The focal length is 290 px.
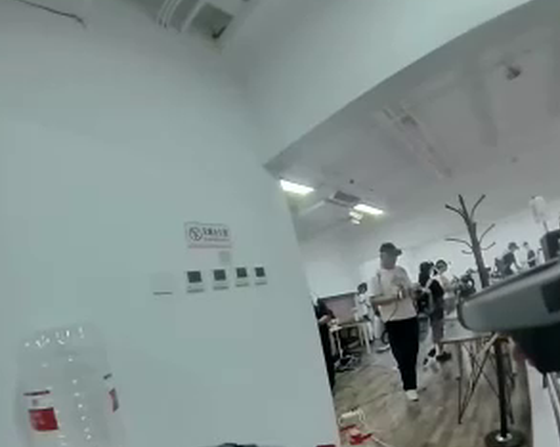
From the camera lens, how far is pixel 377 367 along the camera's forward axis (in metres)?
4.69

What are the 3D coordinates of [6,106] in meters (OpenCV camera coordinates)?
(-1.007, -0.542, 0.842)

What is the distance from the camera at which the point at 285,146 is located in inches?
72.38

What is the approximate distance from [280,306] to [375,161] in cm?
485.7

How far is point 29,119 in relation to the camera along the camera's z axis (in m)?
0.90

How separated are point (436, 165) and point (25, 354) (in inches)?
279.35

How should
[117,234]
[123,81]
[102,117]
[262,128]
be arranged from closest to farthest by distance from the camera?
[117,234]
[102,117]
[123,81]
[262,128]

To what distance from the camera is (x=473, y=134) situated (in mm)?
5197

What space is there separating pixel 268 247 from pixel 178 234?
566 mm

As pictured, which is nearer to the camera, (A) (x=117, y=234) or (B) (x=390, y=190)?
(A) (x=117, y=234)

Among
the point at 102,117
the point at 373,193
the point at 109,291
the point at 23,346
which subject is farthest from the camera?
the point at 373,193

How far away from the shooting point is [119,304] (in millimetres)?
884

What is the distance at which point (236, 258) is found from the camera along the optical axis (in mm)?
1404

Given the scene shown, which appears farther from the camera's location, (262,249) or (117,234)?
(262,249)

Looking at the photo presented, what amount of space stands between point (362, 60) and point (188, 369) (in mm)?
1749

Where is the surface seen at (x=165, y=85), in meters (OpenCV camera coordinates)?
(-0.604, -0.807, 1.549)

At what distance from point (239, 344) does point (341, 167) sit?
4929 millimetres

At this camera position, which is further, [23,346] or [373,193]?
[373,193]

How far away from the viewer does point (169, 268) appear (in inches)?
43.42

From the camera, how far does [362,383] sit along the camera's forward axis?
395.4 centimetres

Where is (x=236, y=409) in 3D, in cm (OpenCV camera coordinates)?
(-16.8, 78.8, 104.5)

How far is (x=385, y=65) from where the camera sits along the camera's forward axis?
1458mm

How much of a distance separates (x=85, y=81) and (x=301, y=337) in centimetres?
171.7
